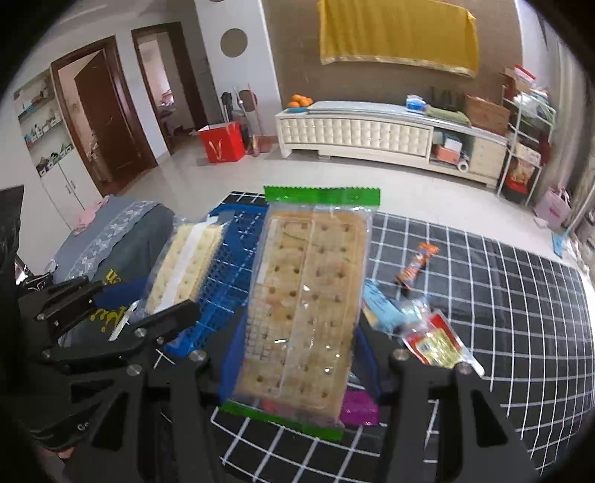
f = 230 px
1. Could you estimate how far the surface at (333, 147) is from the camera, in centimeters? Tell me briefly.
Measured from the camera, the surface at (333, 147) is 154.9 centimeters away.
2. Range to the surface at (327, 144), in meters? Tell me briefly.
The surface at (327, 144) has a depth from the camera of 1.560 meters.
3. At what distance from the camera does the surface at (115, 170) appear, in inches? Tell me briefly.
The estimated depth of the surface at (115, 170) from the camera is 95.9 inches.
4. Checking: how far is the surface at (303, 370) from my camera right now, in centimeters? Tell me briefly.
The range from the camera to the surface at (303, 370) is 9.5 centimeters.
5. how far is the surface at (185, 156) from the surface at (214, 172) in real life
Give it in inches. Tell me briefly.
Measured in 3D, the distance from the surface at (214, 172) to the surface at (185, 156) is 37.2 inches.
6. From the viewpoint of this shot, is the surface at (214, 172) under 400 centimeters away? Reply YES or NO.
YES.
